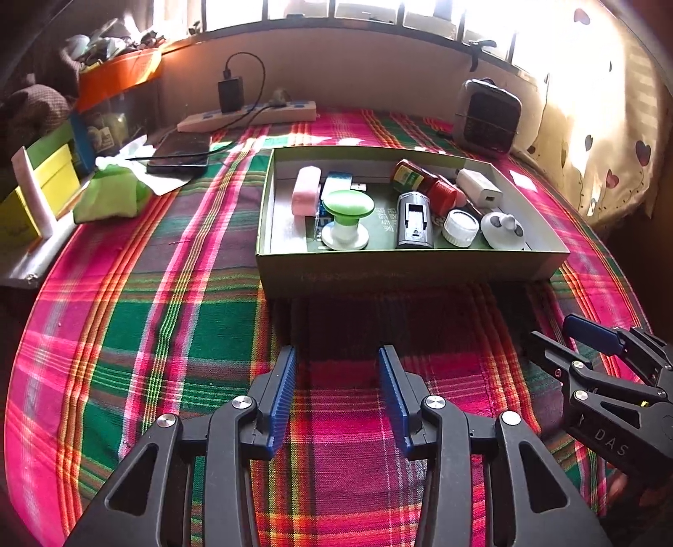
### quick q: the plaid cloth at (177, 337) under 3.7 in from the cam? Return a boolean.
false

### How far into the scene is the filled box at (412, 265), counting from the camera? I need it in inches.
5.5 in

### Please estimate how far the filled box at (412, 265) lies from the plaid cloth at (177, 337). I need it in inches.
5.6 in

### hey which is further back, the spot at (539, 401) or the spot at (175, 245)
the spot at (175, 245)

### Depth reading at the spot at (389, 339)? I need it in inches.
5.5 in

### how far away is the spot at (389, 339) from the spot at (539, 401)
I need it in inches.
4.3 in

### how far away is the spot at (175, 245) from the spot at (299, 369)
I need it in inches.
5.6 in

